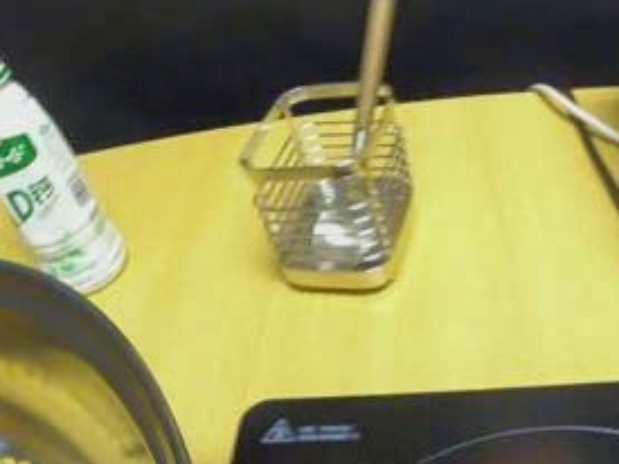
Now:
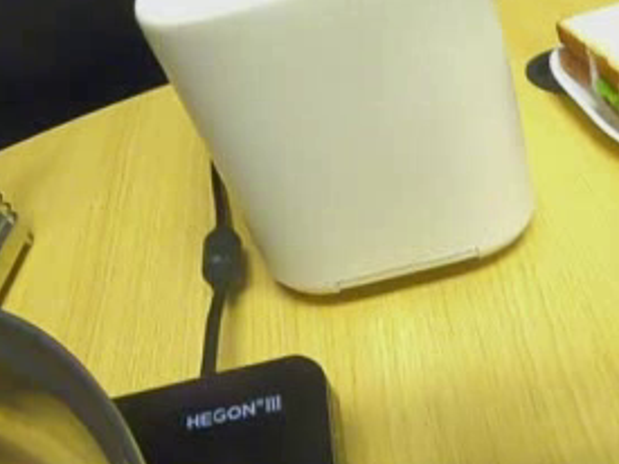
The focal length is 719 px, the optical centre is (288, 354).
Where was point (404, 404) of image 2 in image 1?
out of view
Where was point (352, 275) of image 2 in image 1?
out of view
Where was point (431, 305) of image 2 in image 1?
out of view
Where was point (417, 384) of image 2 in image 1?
out of view
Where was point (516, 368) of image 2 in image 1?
out of view
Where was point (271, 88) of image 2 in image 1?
out of view
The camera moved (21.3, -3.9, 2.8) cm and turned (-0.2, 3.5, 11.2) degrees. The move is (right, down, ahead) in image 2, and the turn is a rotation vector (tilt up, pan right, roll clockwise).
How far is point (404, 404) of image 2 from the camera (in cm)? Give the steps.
In image 1: out of view, so can't triangulate
Depth ≈ 27.6 cm
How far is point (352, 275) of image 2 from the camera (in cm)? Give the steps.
In image 1: out of view, so can't triangulate
Depth ≈ 30.4 cm
